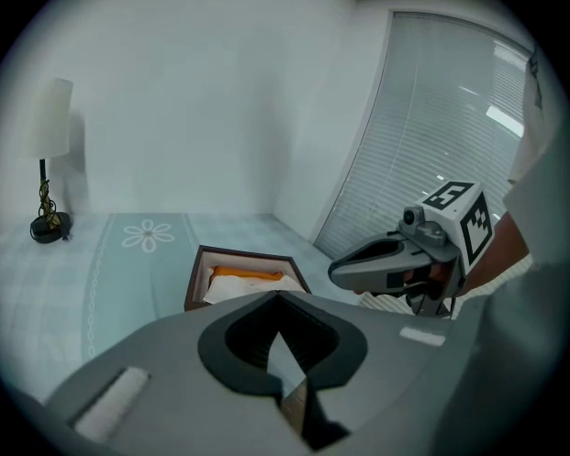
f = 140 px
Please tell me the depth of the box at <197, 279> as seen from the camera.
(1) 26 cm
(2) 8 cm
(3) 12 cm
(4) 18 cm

4

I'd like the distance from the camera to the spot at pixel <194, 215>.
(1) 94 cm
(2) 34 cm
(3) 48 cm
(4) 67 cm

3

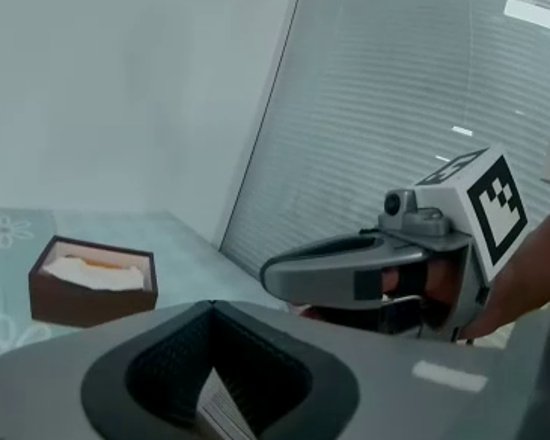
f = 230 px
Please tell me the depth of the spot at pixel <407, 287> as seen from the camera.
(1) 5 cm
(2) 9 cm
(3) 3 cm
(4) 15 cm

4

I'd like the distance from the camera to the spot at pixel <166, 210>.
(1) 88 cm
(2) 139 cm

1

